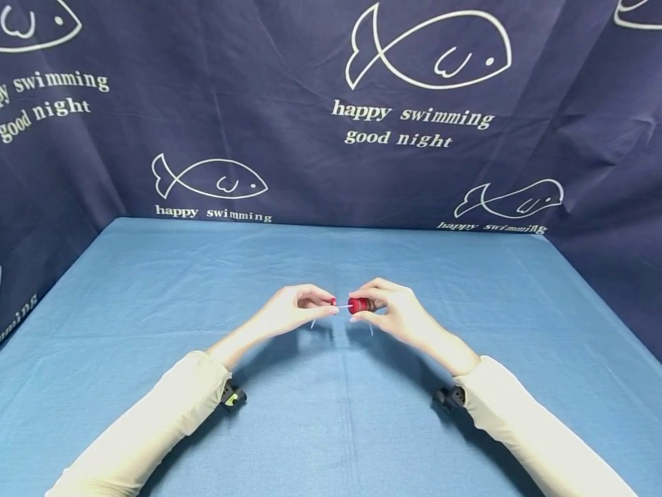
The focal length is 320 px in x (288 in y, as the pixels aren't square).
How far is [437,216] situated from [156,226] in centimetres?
62.1

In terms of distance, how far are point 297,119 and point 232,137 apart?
0.435 feet

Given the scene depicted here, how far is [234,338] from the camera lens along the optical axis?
1.272 ft

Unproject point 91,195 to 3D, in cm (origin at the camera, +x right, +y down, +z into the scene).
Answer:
(-49.2, -12.1, 65.3)

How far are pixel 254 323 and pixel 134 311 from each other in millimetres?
258

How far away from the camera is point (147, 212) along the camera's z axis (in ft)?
2.368

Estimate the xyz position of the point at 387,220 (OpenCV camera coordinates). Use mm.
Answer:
(126, -69, 726)

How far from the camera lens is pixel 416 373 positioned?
18.77 inches

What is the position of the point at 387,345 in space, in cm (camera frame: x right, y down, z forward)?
(8.8, 16.7, 50.8)

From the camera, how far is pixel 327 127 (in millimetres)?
546

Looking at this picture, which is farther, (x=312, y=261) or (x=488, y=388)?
(x=312, y=261)

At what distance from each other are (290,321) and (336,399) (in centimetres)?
13.3

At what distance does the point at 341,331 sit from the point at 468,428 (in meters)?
0.219

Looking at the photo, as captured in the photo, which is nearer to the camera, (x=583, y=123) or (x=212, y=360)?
(x=212, y=360)

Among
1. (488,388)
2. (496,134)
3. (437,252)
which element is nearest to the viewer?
(488,388)

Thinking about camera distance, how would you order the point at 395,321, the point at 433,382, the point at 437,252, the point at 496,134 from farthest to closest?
the point at 437,252 → the point at 496,134 → the point at 433,382 → the point at 395,321

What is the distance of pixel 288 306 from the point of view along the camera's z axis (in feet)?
1.406

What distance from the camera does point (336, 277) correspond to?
0.616 metres

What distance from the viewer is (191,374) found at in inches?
14.13

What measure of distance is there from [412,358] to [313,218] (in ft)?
1.236

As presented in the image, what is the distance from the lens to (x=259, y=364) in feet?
1.544

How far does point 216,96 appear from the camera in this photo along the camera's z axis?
1.731 feet
